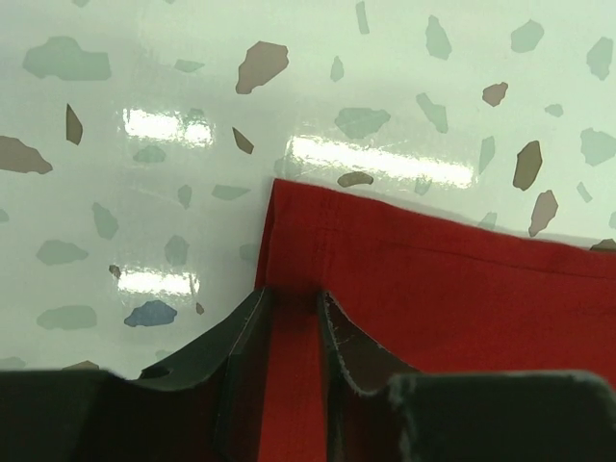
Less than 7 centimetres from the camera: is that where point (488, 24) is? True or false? False.
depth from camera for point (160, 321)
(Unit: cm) Around 14.9 centimetres.
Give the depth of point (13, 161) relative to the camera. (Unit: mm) It's roughly 127 millimetres from the lens.
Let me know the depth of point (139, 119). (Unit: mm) It's about 130 millimetres away.
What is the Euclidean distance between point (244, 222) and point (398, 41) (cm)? About 8.8 centimetres.
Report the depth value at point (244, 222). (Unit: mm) Somewhere near 144 millimetres.
